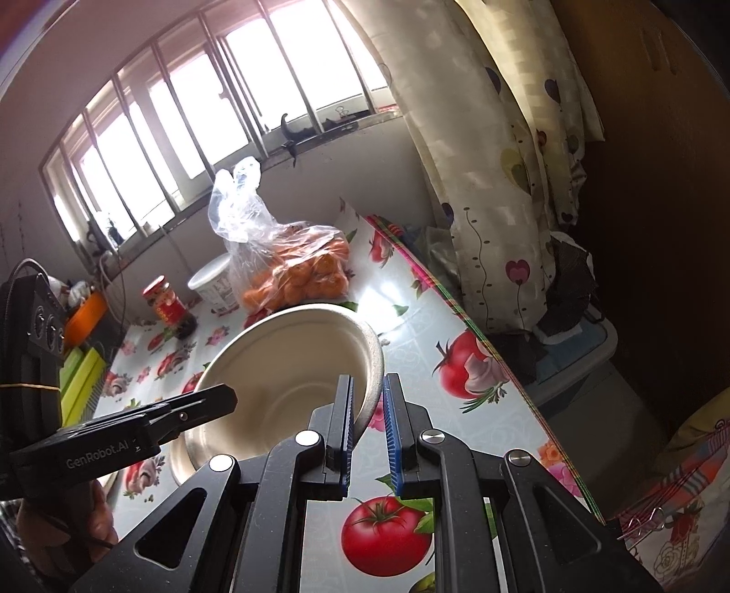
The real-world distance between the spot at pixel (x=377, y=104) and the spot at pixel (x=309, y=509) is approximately 776 mm.
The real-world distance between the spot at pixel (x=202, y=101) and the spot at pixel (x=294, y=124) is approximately 286 mm.
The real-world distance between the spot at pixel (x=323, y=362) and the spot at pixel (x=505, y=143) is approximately 379 mm.
